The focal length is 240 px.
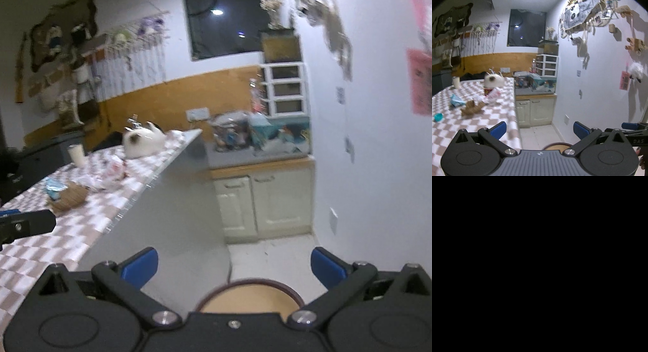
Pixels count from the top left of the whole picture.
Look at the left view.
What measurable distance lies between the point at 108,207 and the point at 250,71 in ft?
5.025

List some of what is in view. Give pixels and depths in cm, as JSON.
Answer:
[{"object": "table", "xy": [72, 224], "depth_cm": 41.8}, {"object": "round stool", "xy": [250, 298], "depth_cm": 52.6}, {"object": "brown paper", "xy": [70, 197], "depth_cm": 49.4}]

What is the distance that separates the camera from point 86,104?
1.822 metres

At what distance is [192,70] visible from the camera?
1.704 metres

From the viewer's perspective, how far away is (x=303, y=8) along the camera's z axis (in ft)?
2.130

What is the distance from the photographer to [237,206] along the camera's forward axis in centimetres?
136.6

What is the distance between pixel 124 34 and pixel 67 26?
0.735m

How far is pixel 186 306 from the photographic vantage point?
635 mm

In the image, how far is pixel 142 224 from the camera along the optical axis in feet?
1.631

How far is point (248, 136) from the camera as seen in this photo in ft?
4.782

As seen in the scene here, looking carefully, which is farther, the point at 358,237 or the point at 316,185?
the point at 316,185

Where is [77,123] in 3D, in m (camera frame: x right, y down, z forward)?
(-1.235, -0.481, 1.823)

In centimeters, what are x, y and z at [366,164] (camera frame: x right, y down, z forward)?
(42.7, -3.7, 58.0)

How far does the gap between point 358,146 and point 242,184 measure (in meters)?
0.765

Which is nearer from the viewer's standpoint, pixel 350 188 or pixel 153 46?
pixel 350 188

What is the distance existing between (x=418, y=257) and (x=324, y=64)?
763 millimetres

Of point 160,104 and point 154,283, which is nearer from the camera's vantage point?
point 154,283

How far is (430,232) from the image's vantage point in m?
0.289
